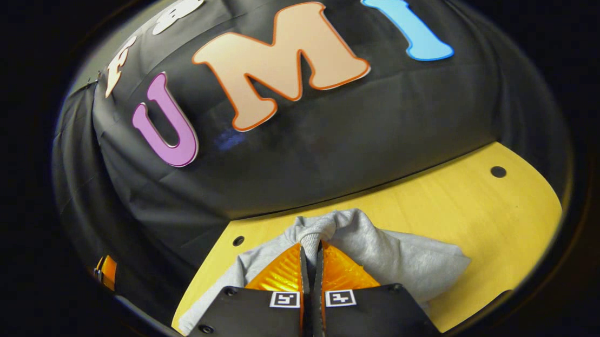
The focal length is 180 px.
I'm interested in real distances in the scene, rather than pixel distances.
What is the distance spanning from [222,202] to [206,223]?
15.8 centimetres

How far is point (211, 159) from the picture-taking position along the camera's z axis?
0.489m

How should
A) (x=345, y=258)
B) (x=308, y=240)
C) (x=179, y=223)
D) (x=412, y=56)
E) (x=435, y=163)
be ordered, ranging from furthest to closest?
(x=179, y=223)
(x=435, y=163)
(x=412, y=56)
(x=308, y=240)
(x=345, y=258)

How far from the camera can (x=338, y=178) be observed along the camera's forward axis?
49.9 centimetres

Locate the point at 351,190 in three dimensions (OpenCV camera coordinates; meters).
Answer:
(0.157, 0.078, 0.512)

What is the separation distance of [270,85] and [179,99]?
0.277 metres

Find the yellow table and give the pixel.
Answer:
(484,214)

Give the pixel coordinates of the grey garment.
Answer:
(397, 257)

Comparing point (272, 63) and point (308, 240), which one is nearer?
point (308, 240)

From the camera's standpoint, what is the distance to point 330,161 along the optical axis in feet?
1.545

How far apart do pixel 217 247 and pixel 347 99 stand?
2.195ft

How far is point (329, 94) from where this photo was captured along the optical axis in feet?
1.213

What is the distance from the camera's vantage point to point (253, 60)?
330mm

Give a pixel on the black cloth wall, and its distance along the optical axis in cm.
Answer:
(343,133), 42.2 cm

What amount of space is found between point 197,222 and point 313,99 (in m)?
0.658

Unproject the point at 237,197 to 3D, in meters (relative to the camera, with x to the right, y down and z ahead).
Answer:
(-0.215, 0.111, 0.558)

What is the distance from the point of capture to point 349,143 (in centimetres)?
43.5

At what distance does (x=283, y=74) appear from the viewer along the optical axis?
13.79 inches

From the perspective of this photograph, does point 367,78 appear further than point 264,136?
No

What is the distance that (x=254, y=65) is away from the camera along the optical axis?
0.337 metres
